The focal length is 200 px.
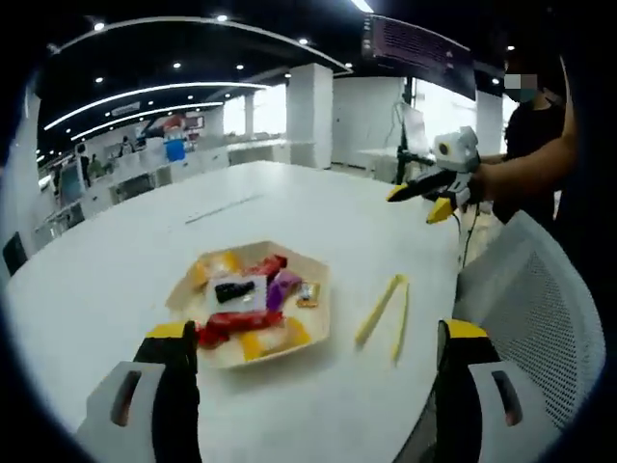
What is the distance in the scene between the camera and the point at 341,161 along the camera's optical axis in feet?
16.412

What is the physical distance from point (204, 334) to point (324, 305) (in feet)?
0.461

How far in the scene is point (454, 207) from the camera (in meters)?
0.233

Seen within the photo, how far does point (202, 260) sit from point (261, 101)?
6.188 m

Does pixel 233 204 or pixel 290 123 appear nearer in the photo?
pixel 233 204

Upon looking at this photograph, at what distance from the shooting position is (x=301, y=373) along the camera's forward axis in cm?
17.0

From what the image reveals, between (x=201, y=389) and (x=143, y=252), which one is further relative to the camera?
(x=143, y=252)

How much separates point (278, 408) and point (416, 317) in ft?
0.657

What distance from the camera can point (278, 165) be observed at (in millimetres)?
1105

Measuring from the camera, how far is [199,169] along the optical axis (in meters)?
2.066

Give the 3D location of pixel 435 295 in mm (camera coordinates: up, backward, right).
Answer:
(-92, -264, 183)

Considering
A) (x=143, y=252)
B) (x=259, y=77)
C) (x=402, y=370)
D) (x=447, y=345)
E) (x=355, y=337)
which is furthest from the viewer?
(x=259, y=77)

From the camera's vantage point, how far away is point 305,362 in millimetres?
182

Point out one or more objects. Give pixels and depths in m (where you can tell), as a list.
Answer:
- white table [126, 261]
- tray [318, 289]: 0.266 m
- wrapped snacks [241, 303]: 0.214 m

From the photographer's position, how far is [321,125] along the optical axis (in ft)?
12.955

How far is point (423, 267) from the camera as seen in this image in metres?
0.325

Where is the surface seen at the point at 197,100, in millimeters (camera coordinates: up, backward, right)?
(4104, -4425, -3610)

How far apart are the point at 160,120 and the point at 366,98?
575.3cm
